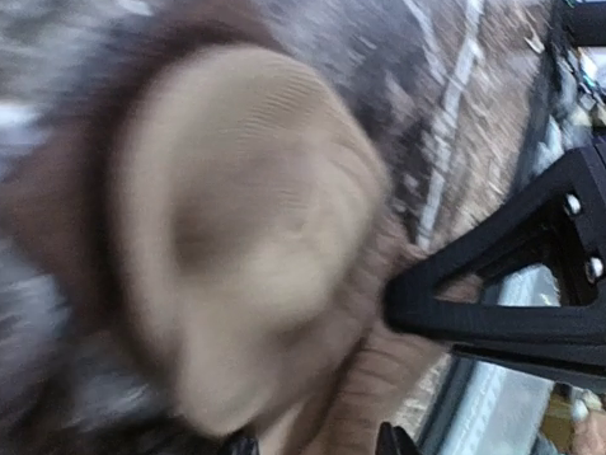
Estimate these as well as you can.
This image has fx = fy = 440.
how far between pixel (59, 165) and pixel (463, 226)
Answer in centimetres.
around 17.6 centimetres

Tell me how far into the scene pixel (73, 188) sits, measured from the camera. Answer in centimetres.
around 6.6 centimetres

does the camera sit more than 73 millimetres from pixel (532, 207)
yep

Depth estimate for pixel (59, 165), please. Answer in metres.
around 0.064 metres

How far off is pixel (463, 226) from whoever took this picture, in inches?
around 7.7 inches

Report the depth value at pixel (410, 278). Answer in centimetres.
around 12.8 centimetres

